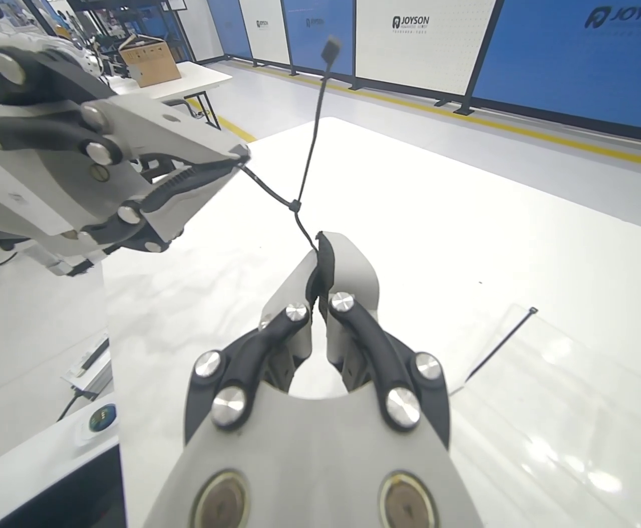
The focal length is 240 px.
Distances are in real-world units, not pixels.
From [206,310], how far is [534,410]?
319 mm

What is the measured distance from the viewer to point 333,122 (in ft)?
1.946

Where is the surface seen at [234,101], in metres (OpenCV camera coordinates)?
(-1.113, -1.918, 2.821)

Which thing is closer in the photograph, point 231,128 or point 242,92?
point 231,128

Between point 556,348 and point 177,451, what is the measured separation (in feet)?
1.109

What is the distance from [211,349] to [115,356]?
4.10 inches

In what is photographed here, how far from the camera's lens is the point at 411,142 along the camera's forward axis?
1778 millimetres

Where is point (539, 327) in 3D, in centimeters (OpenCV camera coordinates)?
(20.8, 7.2, 21.6)

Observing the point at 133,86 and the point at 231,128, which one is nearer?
the point at 133,86

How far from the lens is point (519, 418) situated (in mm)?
174

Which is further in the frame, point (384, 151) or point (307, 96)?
point (307, 96)

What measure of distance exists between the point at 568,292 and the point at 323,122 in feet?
1.930

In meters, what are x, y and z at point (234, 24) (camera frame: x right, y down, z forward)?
(-1.505, -3.883, 3.786)

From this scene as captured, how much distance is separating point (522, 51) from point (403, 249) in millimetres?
2340

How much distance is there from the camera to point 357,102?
7.795 ft

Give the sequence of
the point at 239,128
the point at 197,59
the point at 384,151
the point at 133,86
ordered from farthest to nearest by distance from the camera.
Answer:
the point at 197,59, the point at 239,128, the point at 133,86, the point at 384,151

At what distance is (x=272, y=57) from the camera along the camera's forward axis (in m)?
3.509

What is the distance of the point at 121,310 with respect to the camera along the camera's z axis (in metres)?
0.270

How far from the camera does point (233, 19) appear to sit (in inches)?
147.51

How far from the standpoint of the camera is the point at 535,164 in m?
1.454

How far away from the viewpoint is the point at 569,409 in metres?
0.174

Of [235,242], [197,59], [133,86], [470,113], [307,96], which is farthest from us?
[197,59]

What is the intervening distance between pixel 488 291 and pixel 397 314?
104 mm
